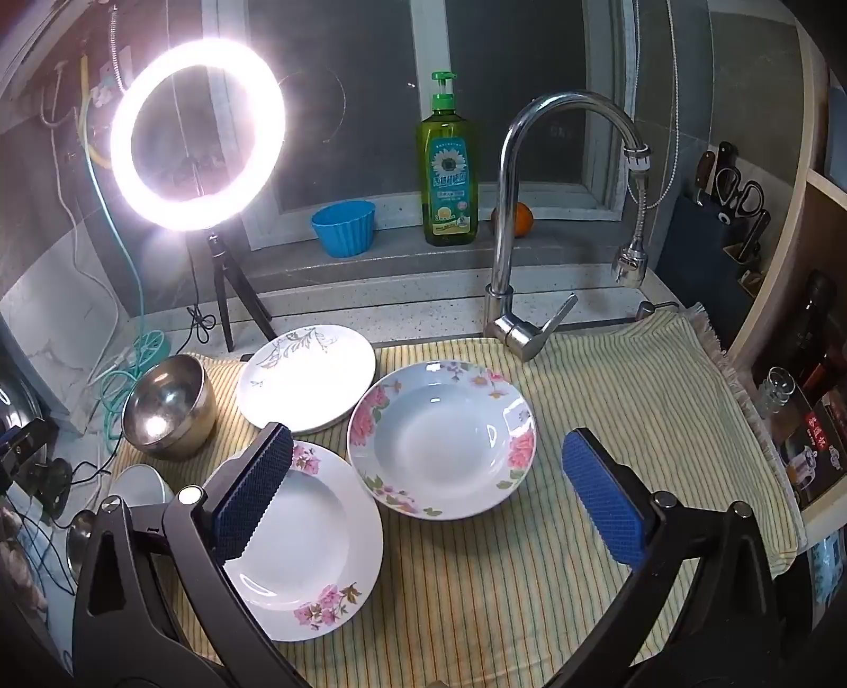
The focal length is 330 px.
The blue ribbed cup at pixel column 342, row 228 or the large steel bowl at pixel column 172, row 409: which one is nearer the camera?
The large steel bowl
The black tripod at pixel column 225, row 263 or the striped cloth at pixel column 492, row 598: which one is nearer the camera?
The striped cloth
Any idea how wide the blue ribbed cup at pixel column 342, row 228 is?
9.5 centimeters
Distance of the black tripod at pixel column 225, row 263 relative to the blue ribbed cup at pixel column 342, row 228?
19.1 centimeters
